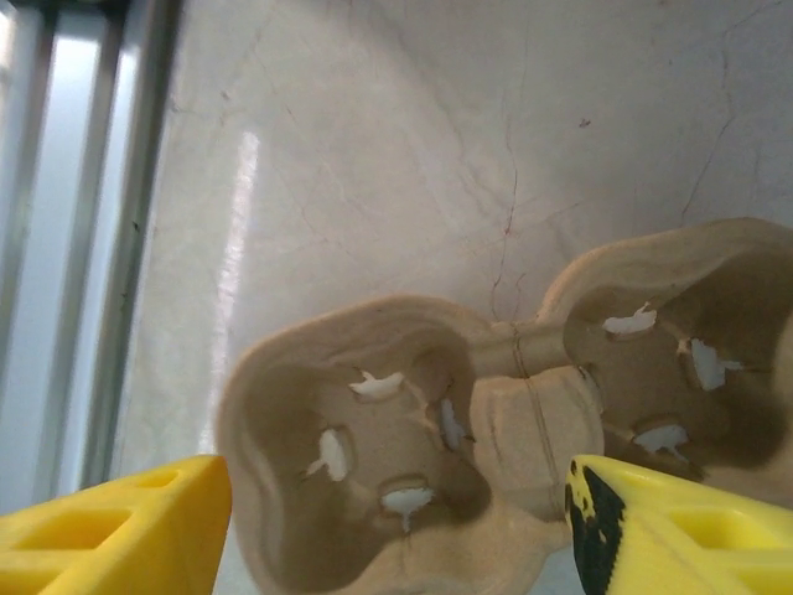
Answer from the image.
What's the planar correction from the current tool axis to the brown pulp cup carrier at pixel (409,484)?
right 0.6 centimetres and down 8.0 centimetres
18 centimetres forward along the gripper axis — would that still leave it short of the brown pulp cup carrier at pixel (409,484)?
no
